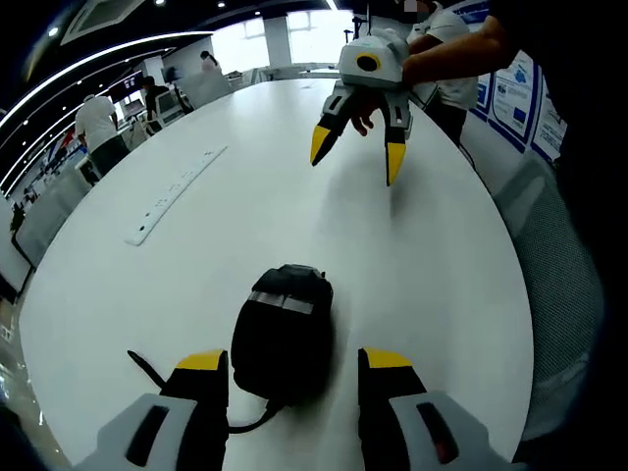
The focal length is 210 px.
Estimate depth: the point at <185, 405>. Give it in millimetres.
approx. 51 mm
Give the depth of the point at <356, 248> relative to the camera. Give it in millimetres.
approx. 222 mm
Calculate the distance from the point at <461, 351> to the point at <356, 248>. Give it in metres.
approx. 0.161 m
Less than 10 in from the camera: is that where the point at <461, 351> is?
yes
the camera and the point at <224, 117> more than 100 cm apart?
no
